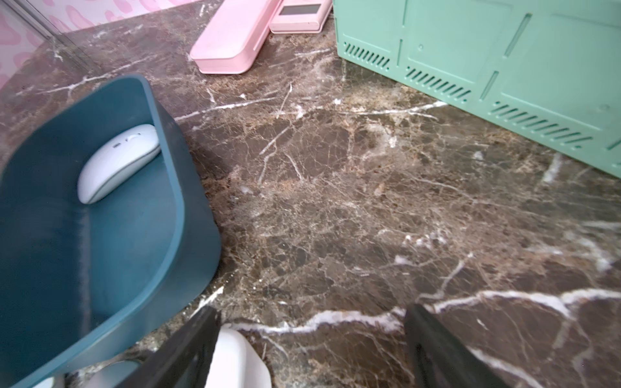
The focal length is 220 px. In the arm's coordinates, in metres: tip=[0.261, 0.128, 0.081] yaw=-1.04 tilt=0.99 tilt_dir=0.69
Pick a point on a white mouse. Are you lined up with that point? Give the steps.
White mouse: at (132, 148)
Going straight down, the gripper lands at: (332, 321)
Gap right in the image ≈ -0.217 m
Gap up in the image ≈ 0.160 m
Image right, in the arm's axes = (cos(yaw), sin(yaw)) = (cos(-1.04), sin(-1.04)) = (0.506, -0.862)
Image up, in the arm's axes = (-sin(yaw), cos(yaw)) = (0.862, 0.506)
Move = gap right × image right + gap up × image up = -0.217 × (0.506, -0.862) + 0.160 × (0.862, 0.506) = (0.028, 0.268) m
New position = tip + move = (0.261, 0.128) + (0.028, 0.268) = (0.289, 0.396) m
Distance to move = √(0.028² + 0.268²) = 0.269 m
Lined up (within 0.02 m)? 0.269 ≥ 0.02, so no
